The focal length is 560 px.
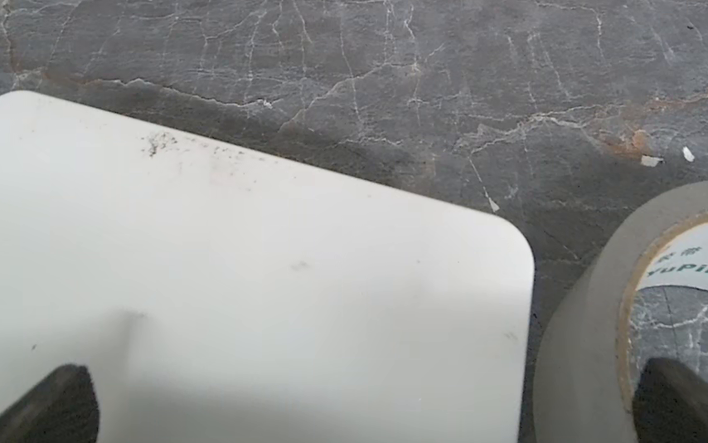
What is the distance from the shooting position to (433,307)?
0.122m

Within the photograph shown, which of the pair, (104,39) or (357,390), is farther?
(104,39)

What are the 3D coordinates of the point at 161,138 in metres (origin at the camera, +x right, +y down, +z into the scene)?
(-0.049, -0.021, 0.142)

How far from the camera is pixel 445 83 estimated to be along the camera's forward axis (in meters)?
0.211

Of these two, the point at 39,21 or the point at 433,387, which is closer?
the point at 433,387

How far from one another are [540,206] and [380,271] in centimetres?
8.6

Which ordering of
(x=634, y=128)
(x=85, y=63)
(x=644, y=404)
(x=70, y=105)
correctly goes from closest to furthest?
1. (x=644, y=404)
2. (x=70, y=105)
3. (x=634, y=128)
4. (x=85, y=63)

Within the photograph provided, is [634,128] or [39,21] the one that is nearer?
[634,128]

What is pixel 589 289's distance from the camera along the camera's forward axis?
133 mm

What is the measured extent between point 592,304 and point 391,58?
0.123 metres

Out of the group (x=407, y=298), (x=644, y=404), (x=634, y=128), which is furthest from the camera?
(x=634, y=128)

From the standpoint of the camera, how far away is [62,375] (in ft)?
0.329

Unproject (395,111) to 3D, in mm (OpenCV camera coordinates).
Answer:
(16, -40, 207)

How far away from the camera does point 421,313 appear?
121 mm

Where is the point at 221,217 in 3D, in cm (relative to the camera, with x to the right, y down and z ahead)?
(-3.0, -0.2, 13.2)

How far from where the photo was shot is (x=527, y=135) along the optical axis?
7.88 inches

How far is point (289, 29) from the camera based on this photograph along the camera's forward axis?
0.745ft

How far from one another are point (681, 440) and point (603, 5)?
0.622ft

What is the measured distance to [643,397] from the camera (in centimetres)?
9.7

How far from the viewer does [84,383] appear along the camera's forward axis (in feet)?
0.347

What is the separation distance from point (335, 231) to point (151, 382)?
0.150ft

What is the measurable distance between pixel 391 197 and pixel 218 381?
51mm
